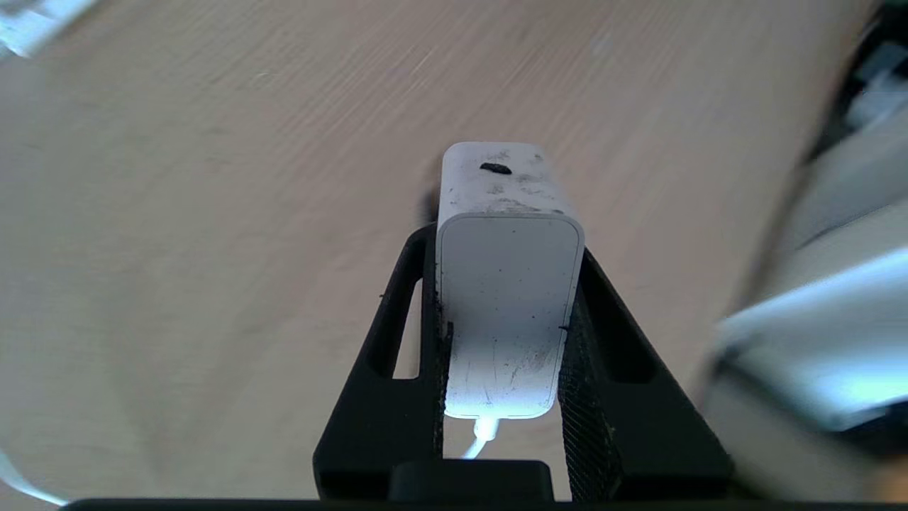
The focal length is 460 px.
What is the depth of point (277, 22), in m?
0.307
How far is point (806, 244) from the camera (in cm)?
31.0
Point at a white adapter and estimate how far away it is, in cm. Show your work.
Position in the image: (508, 240)
Edge pixels: (436, 280), (577, 280)
Span in pixels = 577 - 436 = 141 px
Physical span ≈ 3.0 cm
Depth = focal length · physical span / span in pixels = 460 · 3.0 / 141 = 9.8 cm
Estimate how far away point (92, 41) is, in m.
0.268
